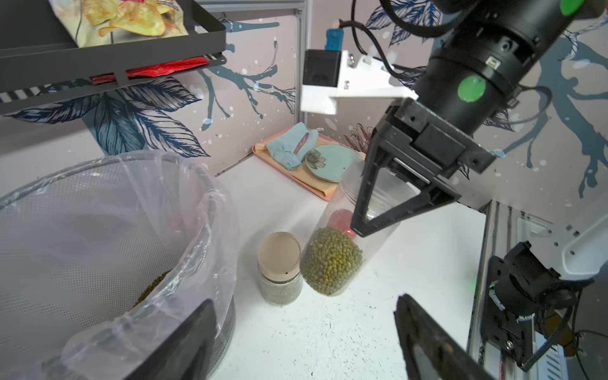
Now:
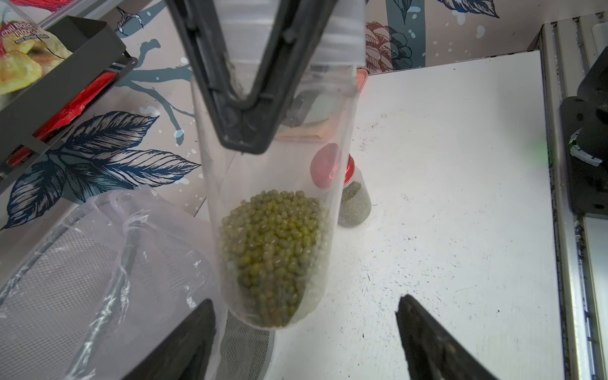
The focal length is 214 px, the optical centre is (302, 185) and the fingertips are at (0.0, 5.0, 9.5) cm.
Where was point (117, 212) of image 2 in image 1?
[180, 176]
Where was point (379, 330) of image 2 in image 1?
[327, 374]
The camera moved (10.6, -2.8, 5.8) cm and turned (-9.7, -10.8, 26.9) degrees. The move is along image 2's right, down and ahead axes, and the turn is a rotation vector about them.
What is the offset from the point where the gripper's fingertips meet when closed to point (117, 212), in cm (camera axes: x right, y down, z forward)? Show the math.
Same point in image 1: (180, 176)
Lens distortion: small
With the camera's turn undone = (180, 176) rotated by (9.7, 10.8, -26.9) degrees = (228, 186)
Shift in x = 228 - 117 = 111 px
Pixels from centre = 228 - 302 = -74 px
Depth = (focal length × move right - pixels from centre × move ahead) / shift = (214 × 10.6 - (-74) × 5.8) / 111 = (2268.4 - (-429.2)) / 111 = 2697.6 / 111 = 24.3 cm
Right of the camera ≈ -21.1 cm
Down from the camera ≈ 2.9 cm
Offset = (right, down, depth) - fingertips = (-21.1, 2.9, 24.3) - (0.0, 5.0, 9.5) = (-21.1, -2.1, 14.8) cm
Between the fingers? no
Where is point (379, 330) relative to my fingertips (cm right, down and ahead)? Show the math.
Same point in image 1: (327, 374)
Lens distortion: small, but non-square pixels can throw off triangulation
Depth by eye ≈ 29.9 cm
Right of the camera ≈ 10.8 cm
Down from the camera ≈ 19.0 cm
Offset = (right, down, depth) - fingertips = (10.8, 19.0, 29.9) - (0.0, 5.0, 9.5) = (10.8, 14.0, 20.4) cm
Between the fingers? no
